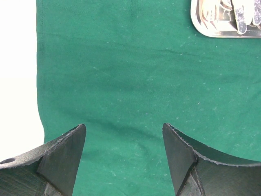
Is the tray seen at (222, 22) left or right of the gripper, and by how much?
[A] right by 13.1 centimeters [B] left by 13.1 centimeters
A
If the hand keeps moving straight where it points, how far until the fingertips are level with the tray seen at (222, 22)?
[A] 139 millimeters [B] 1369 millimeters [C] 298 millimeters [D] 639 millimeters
A
